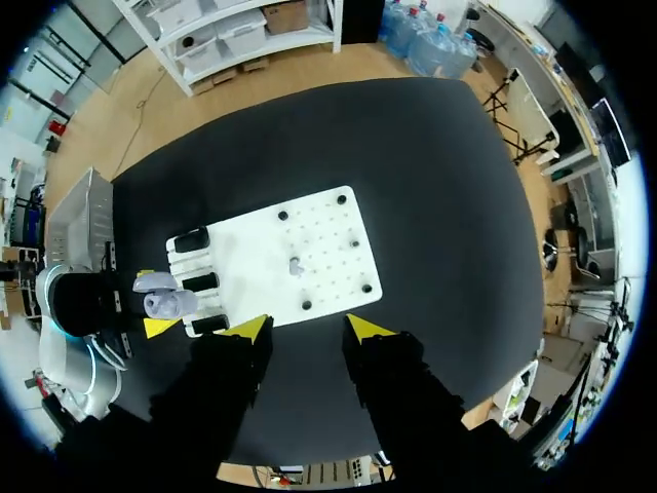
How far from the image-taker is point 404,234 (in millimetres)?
287

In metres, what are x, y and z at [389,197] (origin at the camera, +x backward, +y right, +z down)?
(-0.293, 0.106, -0.059)

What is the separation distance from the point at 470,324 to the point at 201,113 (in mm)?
1672

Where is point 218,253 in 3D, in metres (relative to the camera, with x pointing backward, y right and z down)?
(-0.284, -0.136, 0.019)

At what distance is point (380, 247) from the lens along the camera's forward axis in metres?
0.286

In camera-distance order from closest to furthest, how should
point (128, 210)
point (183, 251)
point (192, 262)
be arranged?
point (183, 251)
point (192, 262)
point (128, 210)

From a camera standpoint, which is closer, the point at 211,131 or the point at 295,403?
the point at 295,403

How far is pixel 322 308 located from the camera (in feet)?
0.893

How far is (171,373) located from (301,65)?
1705mm

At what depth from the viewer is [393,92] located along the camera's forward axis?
31.1cm

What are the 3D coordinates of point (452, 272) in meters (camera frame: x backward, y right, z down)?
(-0.278, 0.207, 0.050)

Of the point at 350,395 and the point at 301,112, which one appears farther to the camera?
the point at 301,112

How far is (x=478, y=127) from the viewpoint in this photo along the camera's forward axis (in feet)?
0.992

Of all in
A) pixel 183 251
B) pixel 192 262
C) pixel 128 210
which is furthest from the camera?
pixel 128 210

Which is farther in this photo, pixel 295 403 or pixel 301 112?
pixel 301 112

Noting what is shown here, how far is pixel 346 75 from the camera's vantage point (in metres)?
1.125

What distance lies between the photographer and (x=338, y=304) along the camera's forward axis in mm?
272

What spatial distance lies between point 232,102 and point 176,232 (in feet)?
4.147

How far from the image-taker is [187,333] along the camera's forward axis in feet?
0.899

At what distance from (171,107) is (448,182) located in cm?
183.1

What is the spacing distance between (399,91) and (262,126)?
0.258 meters

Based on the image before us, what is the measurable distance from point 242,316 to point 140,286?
0.537ft

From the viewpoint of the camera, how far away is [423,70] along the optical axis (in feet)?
3.382
